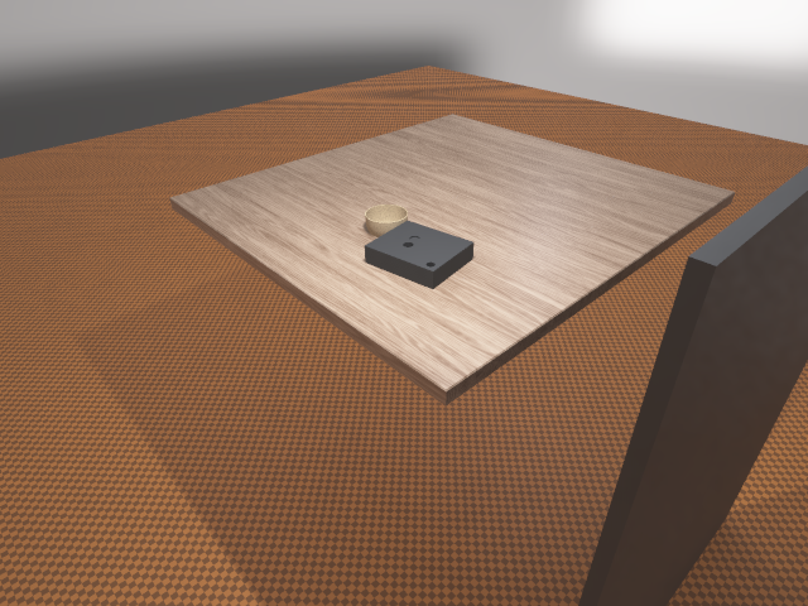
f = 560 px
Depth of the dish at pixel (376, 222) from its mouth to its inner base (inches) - 1.3 inches
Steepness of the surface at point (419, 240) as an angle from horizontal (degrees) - 3°
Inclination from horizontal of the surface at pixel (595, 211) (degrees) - 0°
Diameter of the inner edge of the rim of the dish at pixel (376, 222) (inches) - 3.2 inches
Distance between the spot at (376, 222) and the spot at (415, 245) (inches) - 4.7 inches
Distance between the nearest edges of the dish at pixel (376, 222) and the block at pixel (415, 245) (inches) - 0.4 inches
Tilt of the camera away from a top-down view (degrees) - 56°
